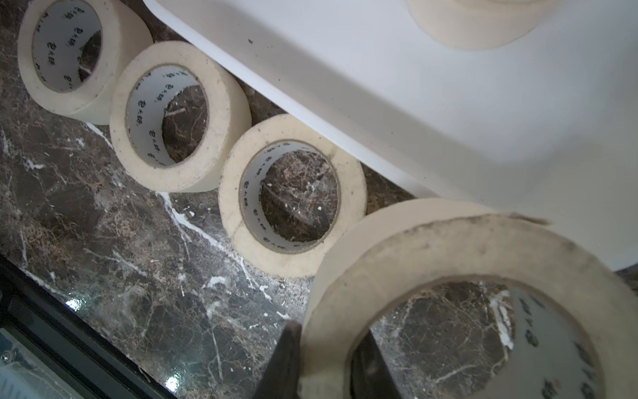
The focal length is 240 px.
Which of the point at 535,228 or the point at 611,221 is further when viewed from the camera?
the point at 611,221

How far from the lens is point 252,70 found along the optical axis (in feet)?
0.48

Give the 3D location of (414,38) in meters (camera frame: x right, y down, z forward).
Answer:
(0.078, -0.122, 0.193)

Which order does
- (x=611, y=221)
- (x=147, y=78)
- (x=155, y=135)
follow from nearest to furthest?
(x=611, y=221)
(x=147, y=78)
(x=155, y=135)

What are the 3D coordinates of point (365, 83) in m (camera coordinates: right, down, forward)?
(0.040, -0.092, 0.202)

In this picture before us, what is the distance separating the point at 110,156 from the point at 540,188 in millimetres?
396

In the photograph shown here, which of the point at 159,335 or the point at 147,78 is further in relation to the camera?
the point at 159,335

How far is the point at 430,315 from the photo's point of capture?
0.20 metres

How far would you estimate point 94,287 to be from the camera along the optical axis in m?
0.27

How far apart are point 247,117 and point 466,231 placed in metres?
0.20

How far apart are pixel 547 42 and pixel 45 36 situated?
1.443 feet

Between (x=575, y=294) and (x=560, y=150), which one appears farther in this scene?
(x=560, y=150)

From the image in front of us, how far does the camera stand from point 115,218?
260mm

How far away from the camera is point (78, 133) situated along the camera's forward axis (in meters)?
0.27

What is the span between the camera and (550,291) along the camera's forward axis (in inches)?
2.64

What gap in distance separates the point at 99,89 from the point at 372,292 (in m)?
0.28

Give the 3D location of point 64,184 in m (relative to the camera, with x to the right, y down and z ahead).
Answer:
(-0.280, -0.016, 0.273)

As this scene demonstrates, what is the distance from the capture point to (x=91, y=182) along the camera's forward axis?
0.872ft

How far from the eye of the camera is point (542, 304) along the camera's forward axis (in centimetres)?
7.7

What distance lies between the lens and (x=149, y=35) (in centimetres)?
24.4

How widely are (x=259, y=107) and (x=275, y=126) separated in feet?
0.18

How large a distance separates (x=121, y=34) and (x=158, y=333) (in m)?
0.26

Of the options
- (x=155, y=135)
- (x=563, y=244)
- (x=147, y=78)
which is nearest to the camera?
(x=563, y=244)
